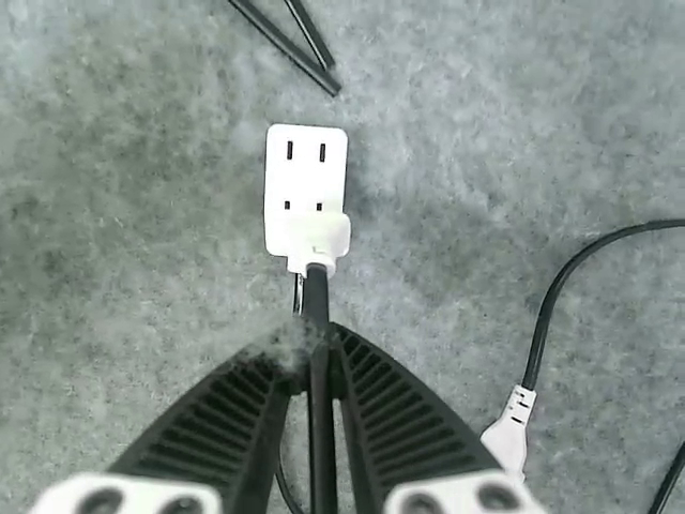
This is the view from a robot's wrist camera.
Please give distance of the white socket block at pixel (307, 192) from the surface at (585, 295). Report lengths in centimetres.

13.1 cm

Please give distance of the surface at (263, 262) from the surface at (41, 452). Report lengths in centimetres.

12.4 cm

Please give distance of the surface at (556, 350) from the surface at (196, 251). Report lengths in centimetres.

16.2 cm

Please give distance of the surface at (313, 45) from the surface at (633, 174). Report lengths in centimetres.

14.6 cm

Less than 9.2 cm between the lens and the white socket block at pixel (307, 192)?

no

